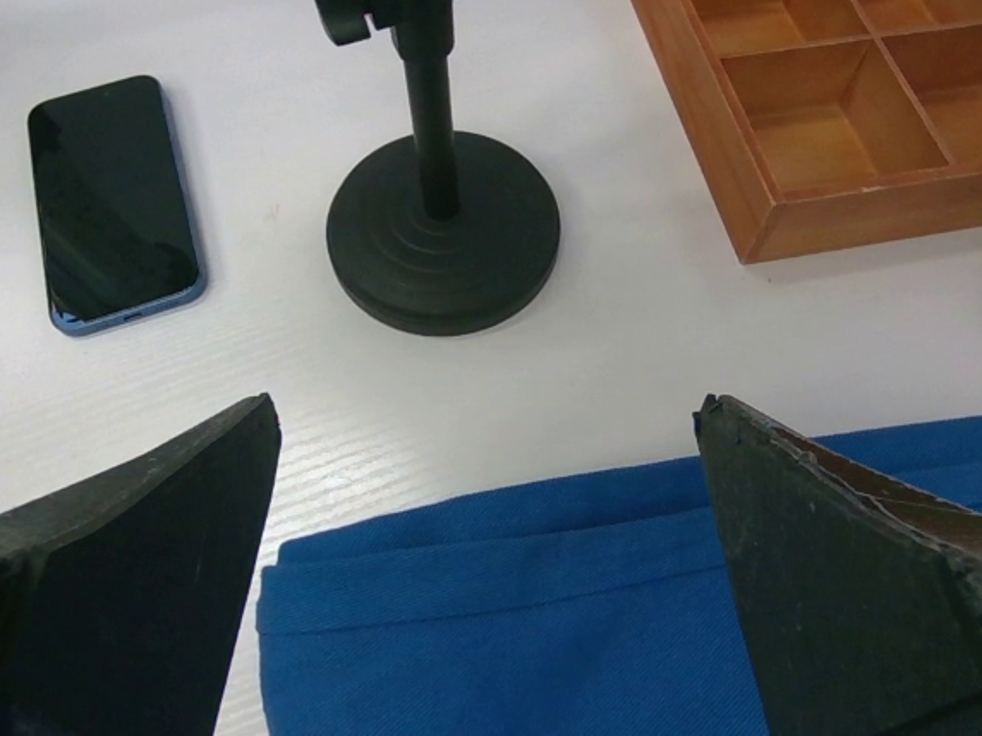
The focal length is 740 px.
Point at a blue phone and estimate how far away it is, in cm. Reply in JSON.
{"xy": [117, 229], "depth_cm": 35.9}
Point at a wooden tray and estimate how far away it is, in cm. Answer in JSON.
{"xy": [891, 114], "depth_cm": 36.2}
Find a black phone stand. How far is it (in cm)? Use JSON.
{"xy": [447, 213], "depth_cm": 34.6}
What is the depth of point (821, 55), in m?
0.37
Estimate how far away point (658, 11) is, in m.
0.41
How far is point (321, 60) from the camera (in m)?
0.42
